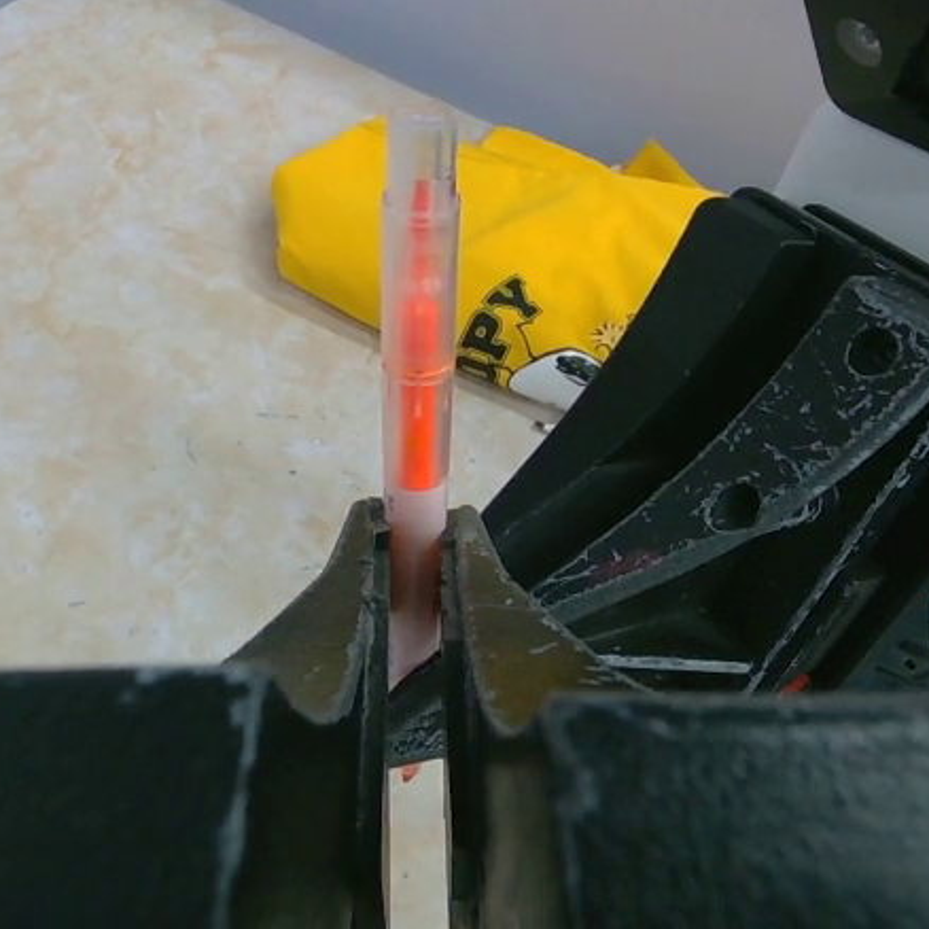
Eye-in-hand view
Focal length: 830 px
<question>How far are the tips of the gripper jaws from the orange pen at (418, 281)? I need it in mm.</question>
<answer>56 mm</answer>
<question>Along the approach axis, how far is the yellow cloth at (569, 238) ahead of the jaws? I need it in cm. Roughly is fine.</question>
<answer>37 cm</answer>
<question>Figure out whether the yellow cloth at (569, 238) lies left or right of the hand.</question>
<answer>Right</answer>
